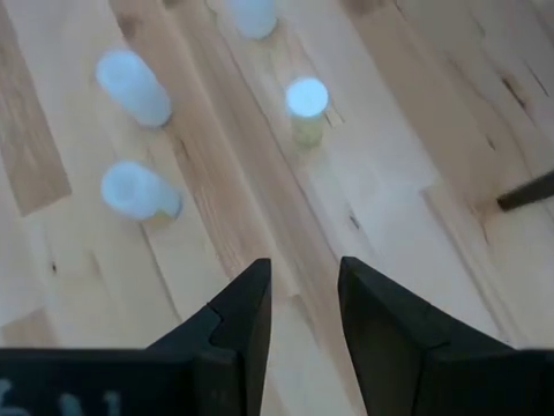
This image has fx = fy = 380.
How far away from the viewer does the point at column 257, row 306 sit, in inches? Return JSON.
Answer: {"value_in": 2.9}
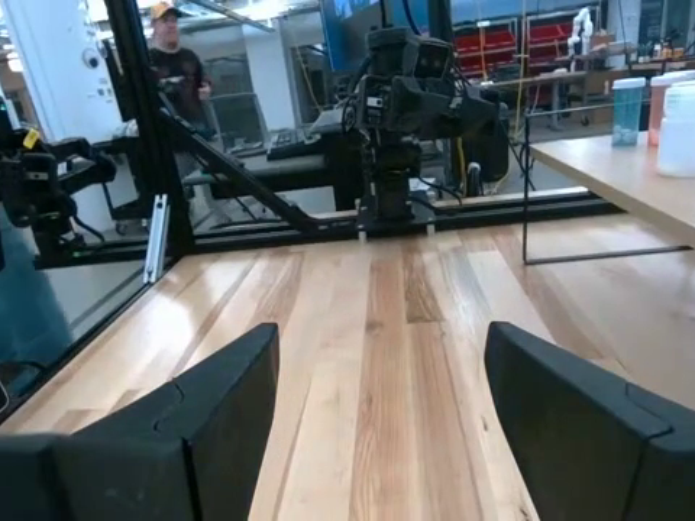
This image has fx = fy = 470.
How far away from the viewer does the point at column 272, row 194 sit, in inches? Return JSON.
Answer: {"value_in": 30.8}
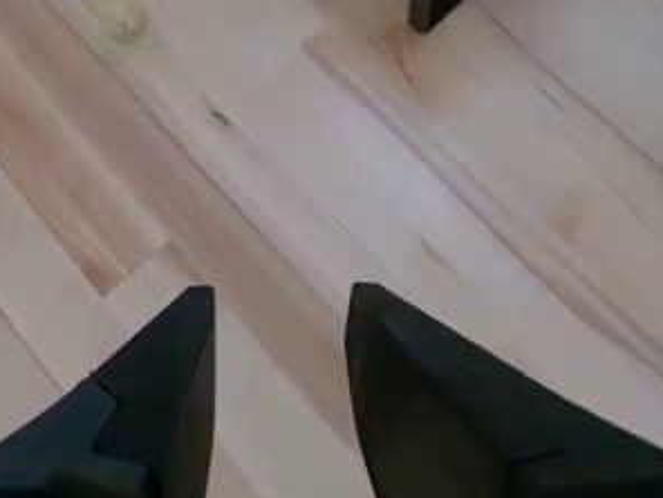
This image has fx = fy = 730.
How far away from the viewer does the point at column 254, row 360 sit, in inches? Return JSON.
Answer: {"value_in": 13.3}
